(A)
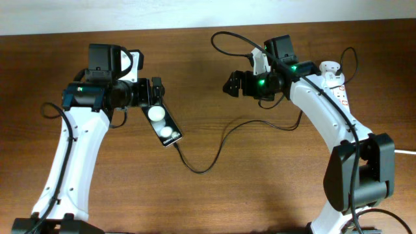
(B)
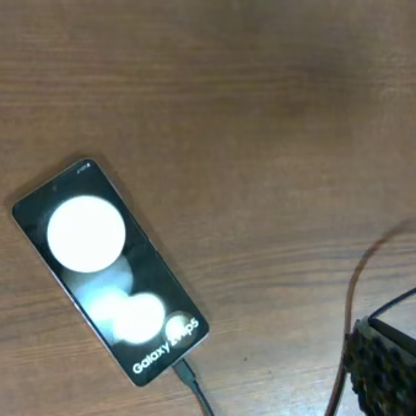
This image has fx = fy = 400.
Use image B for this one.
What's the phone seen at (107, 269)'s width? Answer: 7.0 cm
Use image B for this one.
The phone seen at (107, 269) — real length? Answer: 16.3 cm
